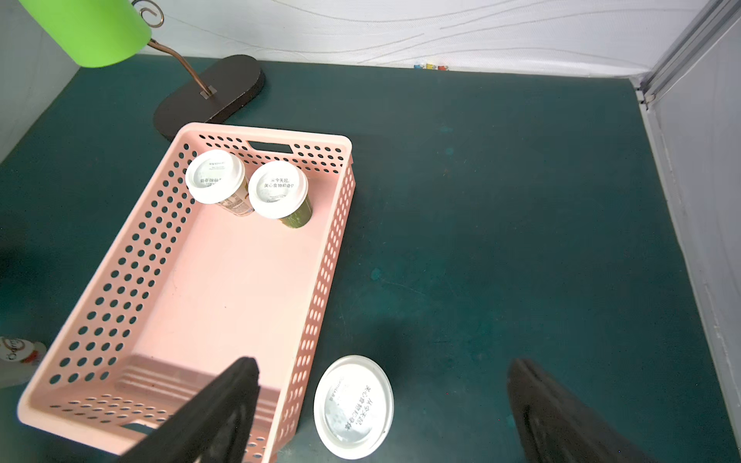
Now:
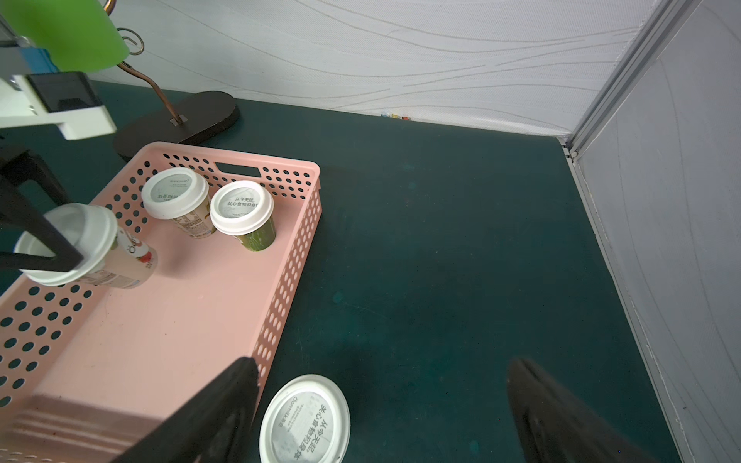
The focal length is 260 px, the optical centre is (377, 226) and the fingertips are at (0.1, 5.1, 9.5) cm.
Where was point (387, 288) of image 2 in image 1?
[425, 264]
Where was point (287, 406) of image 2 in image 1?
[336, 383]
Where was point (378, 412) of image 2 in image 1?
[417, 384]
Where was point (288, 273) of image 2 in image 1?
[327, 255]
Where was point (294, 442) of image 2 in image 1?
[344, 415]
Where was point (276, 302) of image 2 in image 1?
[319, 284]
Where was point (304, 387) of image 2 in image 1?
[349, 368]
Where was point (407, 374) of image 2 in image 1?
[446, 350]
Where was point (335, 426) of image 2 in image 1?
[379, 404]
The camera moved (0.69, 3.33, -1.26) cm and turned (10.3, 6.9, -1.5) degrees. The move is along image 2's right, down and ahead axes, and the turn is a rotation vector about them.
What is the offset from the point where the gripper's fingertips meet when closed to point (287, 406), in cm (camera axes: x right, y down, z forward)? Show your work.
Same point in image 1: (336, 383)
Lens distortion: small
Without the rotation = (336, 383) rotated by (-10.3, -6.9, 1.5) degrees = (289, 460)
Shift in y = 460 - 406 = 54 px
Pixels from centre = 460 - 226 = 234 px
Depth = (focal length · move down - pixels from centre · move ahead) / shift = (260 · 3.33 - 234 · (-1.26)) / 54 = (865.8 - (-294.84)) / 54 = 1160.64 / 54 = 21.5 cm
Right of the camera ≈ -7.5 cm
Down from the camera ≈ 13.9 cm
From the fingertips = (right, down, depth) - fingertips = (-7.5, 13.9, 21.5) - (0.1, 5.1, 9.5) = (-7.6, 8.8, 12.0) cm
Would closing now pinch that exact spot? no
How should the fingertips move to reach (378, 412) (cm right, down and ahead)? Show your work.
Same point in image 1: (417, 384)
Lens distortion: small
Without the rotation = (417, 384) rotated by (-10.3, -6.9, 1.5) degrees = (383, 455)
Shift in y = 455 - 412 = 43 px
Pixels from centre = 455 - 226 = 229 px
Depth = (focal length · move down - pixels from centre · move ahead) / shift = (260 · 3.33 - 229 · (-1.26)) / 43 = (865.8 - (-288.54)) / 43 = 1154.34 / 43 = 26.8 cm
Right of the camera ≈ 0.0 cm
Down from the camera ≈ 18.0 cm
From the fingertips = (right, down, depth) - fingertips = (0.0, 18.0, 26.8) - (0.1, 5.1, 9.5) = (-0.1, 12.9, 17.3) cm
Would closing now pinch that exact spot? no
